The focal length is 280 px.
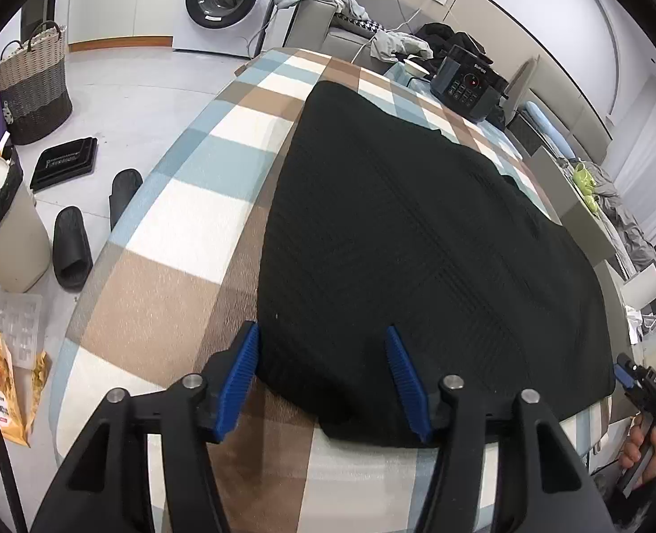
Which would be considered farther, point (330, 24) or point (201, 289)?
point (330, 24)

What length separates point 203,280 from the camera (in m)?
0.15

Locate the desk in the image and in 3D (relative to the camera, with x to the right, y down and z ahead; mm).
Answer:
(161,298), at (-93, 18, 133)

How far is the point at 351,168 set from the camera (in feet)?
0.68

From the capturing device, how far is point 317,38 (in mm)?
1083

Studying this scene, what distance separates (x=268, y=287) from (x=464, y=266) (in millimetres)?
153

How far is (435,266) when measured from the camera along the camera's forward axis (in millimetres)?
189

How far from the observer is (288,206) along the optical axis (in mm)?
162

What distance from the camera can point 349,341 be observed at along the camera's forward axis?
13.5cm

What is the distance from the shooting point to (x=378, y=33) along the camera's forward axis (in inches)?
41.20

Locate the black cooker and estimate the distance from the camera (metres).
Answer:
[467, 86], 0.740 metres

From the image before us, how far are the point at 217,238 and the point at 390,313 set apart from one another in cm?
11.6

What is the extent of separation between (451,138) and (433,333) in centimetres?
37.9

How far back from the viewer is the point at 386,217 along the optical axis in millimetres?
196

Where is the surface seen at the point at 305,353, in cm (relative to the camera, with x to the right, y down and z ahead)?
(-1.0, 4.0, 12.2)

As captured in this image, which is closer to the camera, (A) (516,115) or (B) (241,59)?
(B) (241,59)

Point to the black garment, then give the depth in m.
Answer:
(411,244), 0.191 m

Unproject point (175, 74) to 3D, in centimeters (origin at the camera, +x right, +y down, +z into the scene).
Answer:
(-84.8, -107.1, 108.3)

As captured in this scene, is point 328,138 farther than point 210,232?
Yes

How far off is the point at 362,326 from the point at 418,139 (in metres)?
0.24
